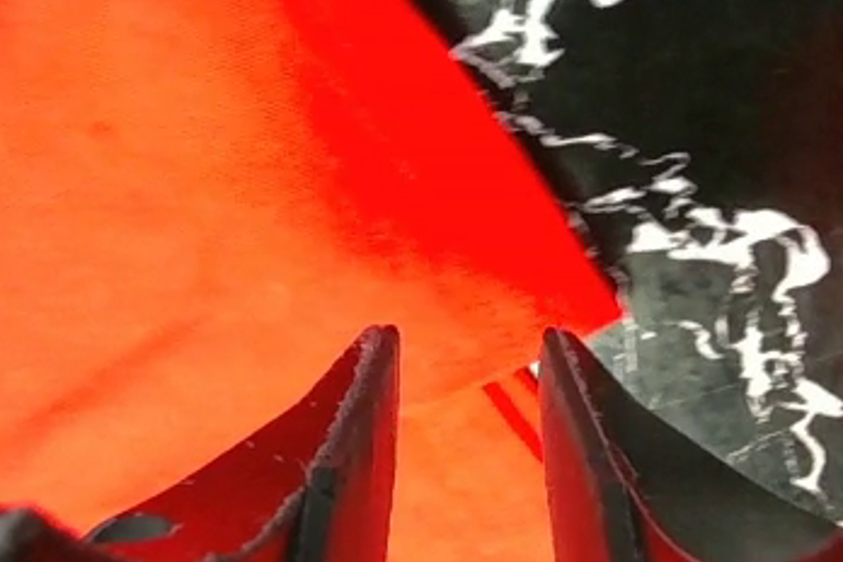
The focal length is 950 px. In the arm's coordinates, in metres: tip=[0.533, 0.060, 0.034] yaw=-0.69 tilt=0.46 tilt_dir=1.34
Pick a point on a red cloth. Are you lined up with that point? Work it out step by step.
Red cloth: at (76, 139)
Where the gripper would land: (487, 300)
Gap right in the picture ≈ -0.072 m
Gap up in the picture ≈ 0.025 m
Picture right, in the arm's axes = (cos(yaw), sin(yaw)) = (cos(-0.69), sin(-0.69)) = (0.771, -0.637)
Picture up, in the arm's axes = (-sin(yaw), cos(yaw)) = (0.637, 0.771)
Move = gap right × picture right + gap up × picture up = -0.072 × (0.771, -0.637) + 0.025 × (0.637, 0.771) = (-0.040, 0.065) m
New position = tip + move = (0.533, 0.060) + (-0.040, 0.065) = (0.493, 0.125) m
Length of the move = √((-0.040)² + 0.065²) = 0.076 m
Lined up (within 0.02 m)? 0.076 ≥ 0.02, so no
